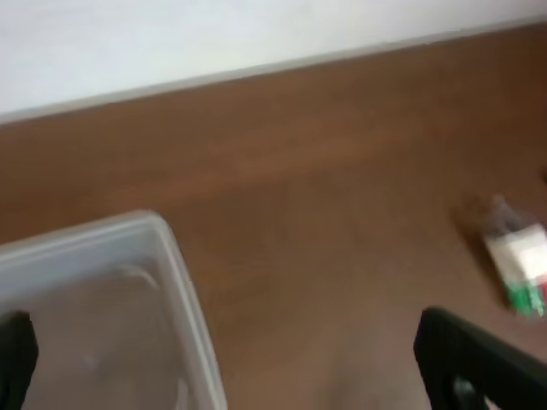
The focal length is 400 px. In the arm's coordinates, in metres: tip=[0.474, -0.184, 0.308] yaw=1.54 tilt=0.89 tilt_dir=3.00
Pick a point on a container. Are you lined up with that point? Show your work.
Container: at (94, 275)
Where the gripper would land if lowered straight down: (183, 359)
Gap right in the picture ≈ -0.092 m
Gap up in the picture ≈ 0.076 m
Picture right, in the arm's axes = (cos(yaw), sin(yaw)) = (cos(1.54), sin(1.54)) = (0.031, 1.000)
Picture up, in the arm's axes = (-sin(yaw), cos(yaw)) = (-1.000, 0.031)
Move = gap right × picture right + gap up × picture up = -0.092 × (0.031, 1.000) + 0.076 × (-1.000, 0.031) = (-0.079, -0.090) m
Target = tip + move = (0.474, -0.184) + (-0.079, -0.090) = (0.395, -0.274) m
Length of the move = √((-0.079)² + (-0.090)²) = 0.120 m
Lined up (within 0.02 m)? 0.120 ≥ 0.02, so no
